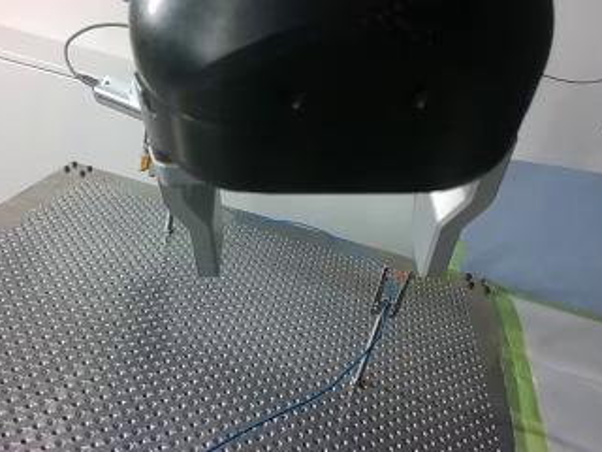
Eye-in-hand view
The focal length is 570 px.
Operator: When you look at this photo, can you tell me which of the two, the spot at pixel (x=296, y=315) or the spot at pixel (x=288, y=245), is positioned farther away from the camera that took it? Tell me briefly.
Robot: Farther: the spot at pixel (x=288, y=245)
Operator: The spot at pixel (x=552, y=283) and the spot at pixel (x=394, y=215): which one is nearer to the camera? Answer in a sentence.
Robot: The spot at pixel (x=552, y=283) is in front.
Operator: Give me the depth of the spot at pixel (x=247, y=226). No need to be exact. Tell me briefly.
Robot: 41in or so.
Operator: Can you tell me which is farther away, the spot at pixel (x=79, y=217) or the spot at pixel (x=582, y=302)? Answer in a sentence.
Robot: That's the spot at pixel (x=582, y=302).
